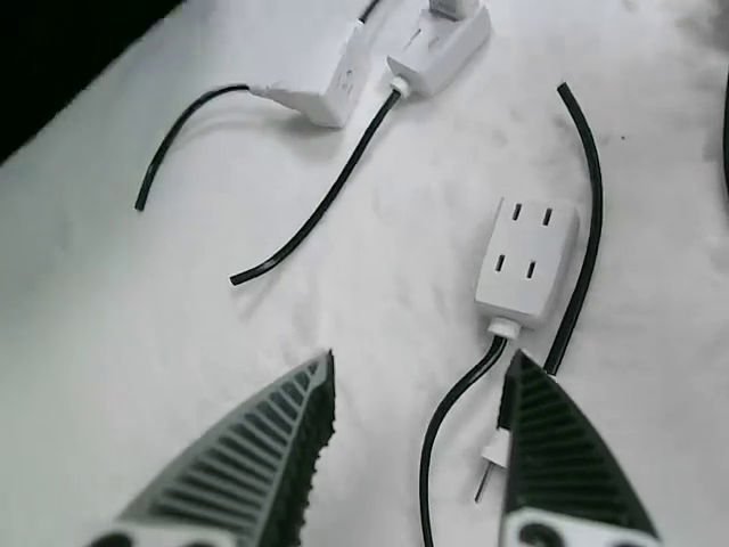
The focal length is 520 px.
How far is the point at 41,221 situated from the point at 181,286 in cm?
11.4

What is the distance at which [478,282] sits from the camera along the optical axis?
7.20 inches

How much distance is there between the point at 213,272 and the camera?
0.809ft

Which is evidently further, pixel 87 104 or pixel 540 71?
pixel 87 104

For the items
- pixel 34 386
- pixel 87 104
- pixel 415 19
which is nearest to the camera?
pixel 415 19

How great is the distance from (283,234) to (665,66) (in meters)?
0.17

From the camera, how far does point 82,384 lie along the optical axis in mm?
261

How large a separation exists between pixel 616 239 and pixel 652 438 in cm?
6.7

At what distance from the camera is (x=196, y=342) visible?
241 millimetres

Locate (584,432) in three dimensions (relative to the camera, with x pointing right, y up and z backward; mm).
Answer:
(44, -31, -98)

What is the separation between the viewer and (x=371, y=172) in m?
0.23

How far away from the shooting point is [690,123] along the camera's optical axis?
0.18 m

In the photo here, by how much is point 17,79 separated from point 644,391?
0.40 metres

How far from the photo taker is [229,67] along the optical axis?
0.28 metres

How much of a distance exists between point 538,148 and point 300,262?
109 millimetres

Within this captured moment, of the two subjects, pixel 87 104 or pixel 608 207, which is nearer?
pixel 608 207

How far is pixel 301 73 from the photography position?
0.25 meters

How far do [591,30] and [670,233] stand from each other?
0.09m

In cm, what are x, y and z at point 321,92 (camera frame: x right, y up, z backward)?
(-1.4, 8.0, -23.8)

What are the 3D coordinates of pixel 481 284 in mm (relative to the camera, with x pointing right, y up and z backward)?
(45, -6, -182)

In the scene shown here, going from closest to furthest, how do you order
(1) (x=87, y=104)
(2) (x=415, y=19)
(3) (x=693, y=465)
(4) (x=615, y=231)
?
1. (3) (x=693, y=465)
2. (4) (x=615, y=231)
3. (2) (x=415, y=19)
4. (1) (x=87, y=104)

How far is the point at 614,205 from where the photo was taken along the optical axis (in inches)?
7.38

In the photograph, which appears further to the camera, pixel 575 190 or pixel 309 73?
pixel 309 73
